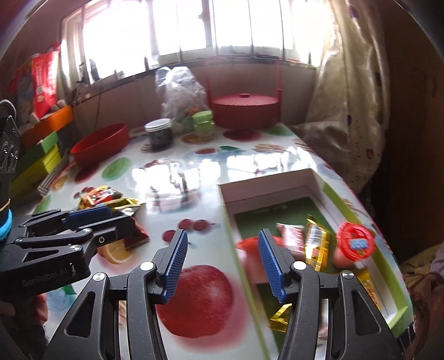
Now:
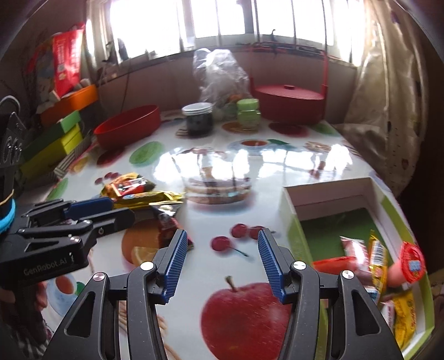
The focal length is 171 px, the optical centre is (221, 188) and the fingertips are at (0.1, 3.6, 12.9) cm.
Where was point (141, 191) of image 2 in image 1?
[110, 199]
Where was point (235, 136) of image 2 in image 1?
[191, 147]
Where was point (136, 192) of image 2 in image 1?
[106, 200]
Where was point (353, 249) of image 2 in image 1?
[285, 233]
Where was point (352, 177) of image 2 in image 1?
[292, 170]
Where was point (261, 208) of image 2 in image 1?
[205, 204]
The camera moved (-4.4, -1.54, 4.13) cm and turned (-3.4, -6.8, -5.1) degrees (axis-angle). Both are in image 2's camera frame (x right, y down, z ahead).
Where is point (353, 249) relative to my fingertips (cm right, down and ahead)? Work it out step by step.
Match in image 1: (285, 233)
Lens distortion: too large to triangulate
Depth ≈ 12.4 cm
Right of the camera ≈ 13.1 cm
Down from the camera ≈ 6.1 cm
Offset = (right, down, depth) − fingertips = (13.1, 6.1, 12.4) − (0.1, 3.6, 12.9) = (13.0, 2.5, -0.5) cm
Between the fingers? no
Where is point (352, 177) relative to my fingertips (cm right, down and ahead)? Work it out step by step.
Match in image 1: (292, 170)
Lens distortion: too large to triangulate
Depth ≈ 22.6 cm
Right of the camera ≈ 22.0 cm
Down from the camera ≈ -1.9 cm
Offset = (right, down, depth) − fingertips = (22.0, -1.9, 22.6) − (0.1, 3.6, 12.9) = (21.9, -5.5, 9.7) cm
Between the fingers? no
